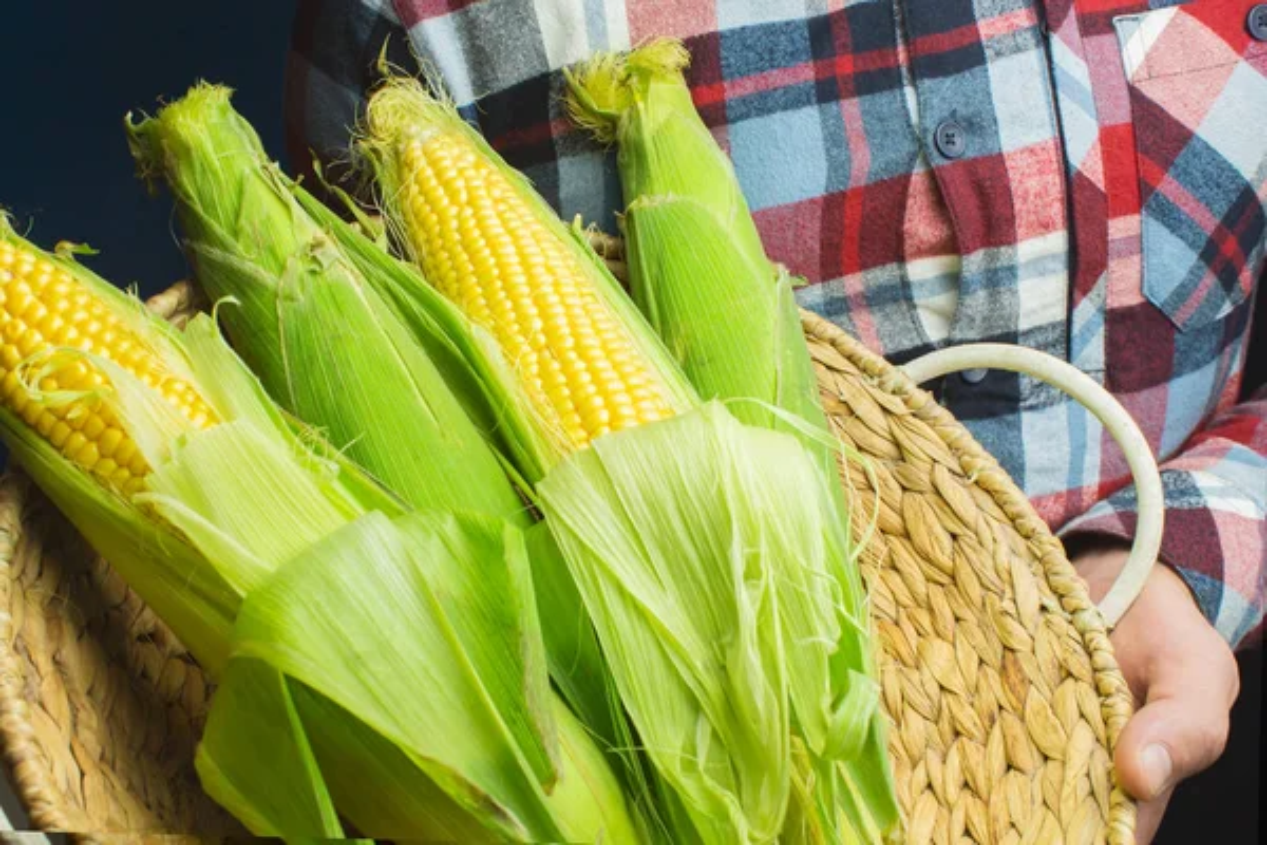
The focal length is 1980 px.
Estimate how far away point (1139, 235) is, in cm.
81.6
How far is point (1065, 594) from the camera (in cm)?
68.8
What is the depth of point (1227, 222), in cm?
83.6
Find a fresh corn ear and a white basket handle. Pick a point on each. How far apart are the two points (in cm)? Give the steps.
Fresh corn ear: at (355, 345), depth ≈ 64.3 cm
White basket handle: at (1107, 421), depth ≈ 70.1 cm
Gap across the image ≈ 25.9 cm
Depth gap = 70.1 − 64.3 = 5.8 cm
Total distance = √(gap across the image² + depth gap²) = √(25.9² + 5.8²) = 26.5 cm
